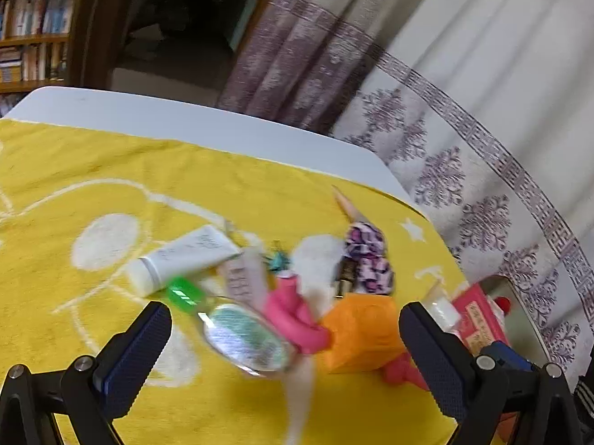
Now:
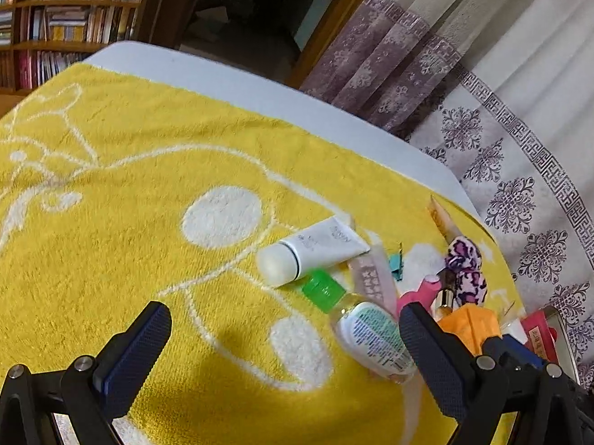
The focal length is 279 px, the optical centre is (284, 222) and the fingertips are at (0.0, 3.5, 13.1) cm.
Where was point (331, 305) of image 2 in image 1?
[191, 309]
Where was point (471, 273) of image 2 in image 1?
[371, 259]
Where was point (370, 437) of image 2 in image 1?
[245, 432]
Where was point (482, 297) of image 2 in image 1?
[388, 281]
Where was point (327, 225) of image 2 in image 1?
[194, 235]
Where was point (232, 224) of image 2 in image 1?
[111, 247]
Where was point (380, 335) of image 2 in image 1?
[236, 334]
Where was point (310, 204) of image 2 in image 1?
[187, 217]
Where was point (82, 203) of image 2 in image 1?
[2, 247]
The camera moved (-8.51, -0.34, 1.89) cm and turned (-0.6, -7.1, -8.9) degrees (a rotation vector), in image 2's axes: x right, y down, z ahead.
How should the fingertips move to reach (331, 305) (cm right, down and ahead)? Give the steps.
In image 1: (191, 309)
Lens distortion: too large to triangulate
Depth by eye ≈ 18.0 cm
Right of the camera ≈ 3.1 cm
Down from the camera ≈ 5.6 cm
Offset = (right, down, depth) − fingertips = (3.1, 5.6, 18.0) − (0.0, 3.5, 13.1) = (3.1, 2.1, 4.9) cm
Between the fingers? no
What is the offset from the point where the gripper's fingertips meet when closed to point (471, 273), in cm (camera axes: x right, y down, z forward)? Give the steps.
In image 1: (371, 259)
Lens distortion: too large to triangulate
Depth by eye ≈ 24.9 cm
Right of the camera ≈ 20.3 cm
Down from the camera ≈ 5.5 cm
Offset = (right, down, depth) − fingertips = (20.3, 5.5, 24.9) − (0.0, 3.5, 13.1) = (20.3, 2.0, 11.8) cm
Between the fingers? no
